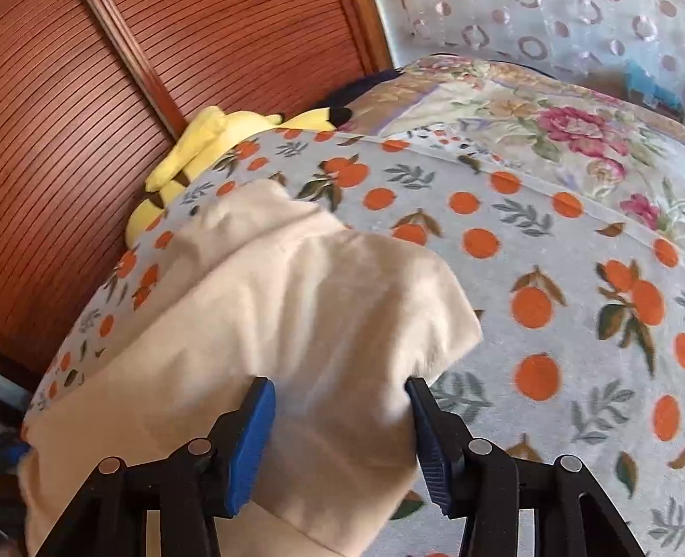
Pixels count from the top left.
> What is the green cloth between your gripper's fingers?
The cloth between my fingers is beige, not green, and looks like a garment or a piece of fabric.
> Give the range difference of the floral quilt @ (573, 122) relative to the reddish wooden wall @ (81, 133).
~13.4 centimeters.
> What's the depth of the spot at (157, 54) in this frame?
~48.4 centimeters.
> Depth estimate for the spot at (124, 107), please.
~48.3 centimeters.
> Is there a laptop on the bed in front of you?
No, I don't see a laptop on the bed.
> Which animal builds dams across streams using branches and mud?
The beaver
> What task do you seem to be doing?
Handling or folding a cloth on a bed
